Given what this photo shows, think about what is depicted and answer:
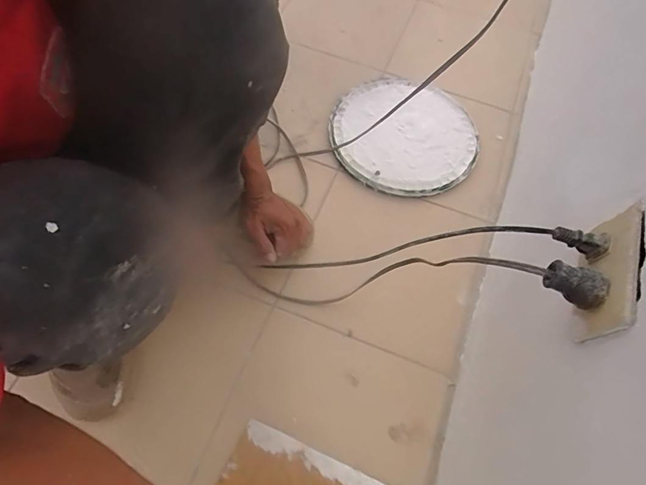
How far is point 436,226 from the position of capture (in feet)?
2.367

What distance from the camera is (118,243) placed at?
20.8cm

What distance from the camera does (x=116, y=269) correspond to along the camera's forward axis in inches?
8.23

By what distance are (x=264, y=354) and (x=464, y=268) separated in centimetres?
38.8

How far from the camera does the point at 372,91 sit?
883 mm

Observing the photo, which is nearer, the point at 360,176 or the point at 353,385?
the point at 353,385

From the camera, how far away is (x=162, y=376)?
0.582 m

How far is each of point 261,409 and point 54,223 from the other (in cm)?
46.3

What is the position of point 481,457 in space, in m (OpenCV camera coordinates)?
(0.212, 0.289, 0.523)

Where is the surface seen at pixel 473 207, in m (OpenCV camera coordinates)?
(0.305, -0.071, 0.787)

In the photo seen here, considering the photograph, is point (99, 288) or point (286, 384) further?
point (286, 384)

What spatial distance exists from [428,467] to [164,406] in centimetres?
38.7

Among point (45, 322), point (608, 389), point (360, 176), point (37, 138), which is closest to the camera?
point (45, 322)

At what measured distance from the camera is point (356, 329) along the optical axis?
2.078ft

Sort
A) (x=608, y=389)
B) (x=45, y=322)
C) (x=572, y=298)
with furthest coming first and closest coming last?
(x=608, y=389)
(x=572, y=298)
(x=45, y=322)

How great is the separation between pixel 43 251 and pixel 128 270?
0.039m

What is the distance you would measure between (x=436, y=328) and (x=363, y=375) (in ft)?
0.492

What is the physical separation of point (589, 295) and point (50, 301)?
1.244 feet

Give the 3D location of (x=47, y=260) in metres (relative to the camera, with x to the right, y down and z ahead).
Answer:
(-0.136, 0.009, 0.192)

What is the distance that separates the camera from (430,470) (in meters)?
0.548

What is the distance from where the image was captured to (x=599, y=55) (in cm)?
74.2

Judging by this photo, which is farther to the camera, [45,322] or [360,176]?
[360,176]

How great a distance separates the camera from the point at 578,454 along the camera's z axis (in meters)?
0.485
